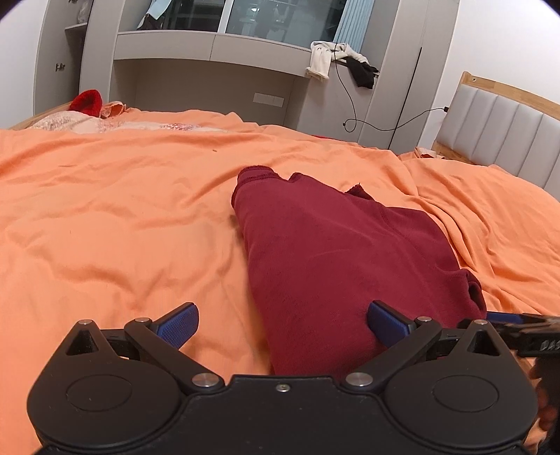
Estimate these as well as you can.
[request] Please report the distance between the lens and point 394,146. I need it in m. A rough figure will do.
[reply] Close to 1.91 m.
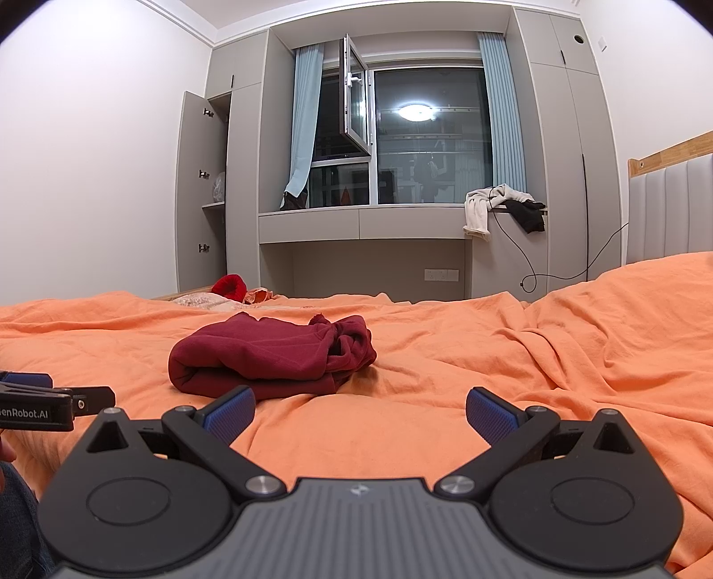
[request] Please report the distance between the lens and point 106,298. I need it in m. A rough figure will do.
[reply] Close to 0.71 m.
